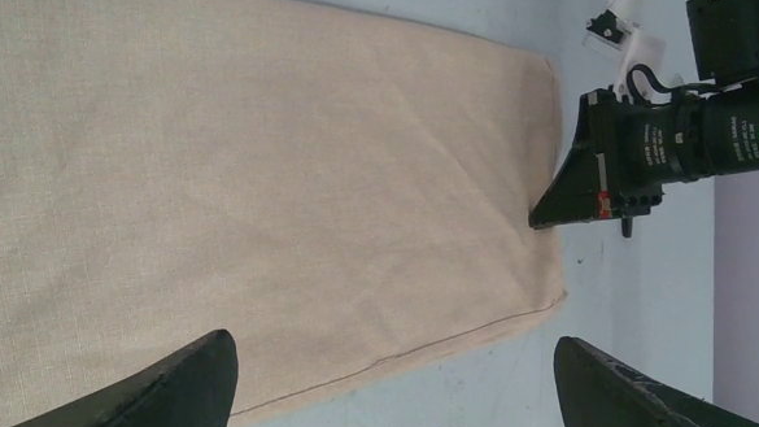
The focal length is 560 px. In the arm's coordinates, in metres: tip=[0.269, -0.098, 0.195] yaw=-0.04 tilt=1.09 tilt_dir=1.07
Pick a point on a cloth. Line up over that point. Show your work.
Cloth: pixel (166, 157)
Going straight down, the gripper lands at: (159, 325)
Error right in the picture ≈ 0.001 m
Error up in the picture ≈ 0.088 m
Picture right, in the arm's axes = (cos(yaw), sin(yaw)) = (cos(-0.04), sin(-0.04)) = (0.999, -0.040)
Picture up, in the arm's axes = (-sin(yaw), cos(yaw)) = (0.040, 0.999)
Move = error right × picture right + error up × picture up = 0.001 × (0.999, -0.040) + 0.088 × (0.040, 0.999) = (0.005, 0.088) m
Target = tip + move = (0.269, -0.098) + (0.005, 0.088) = (0.274, -0.010) m
Length of the move = √(0.005² + 0.088²) = 0.088 m
Already lined up (within 0.02 m)? 0.088 ≥ 0.02, so no
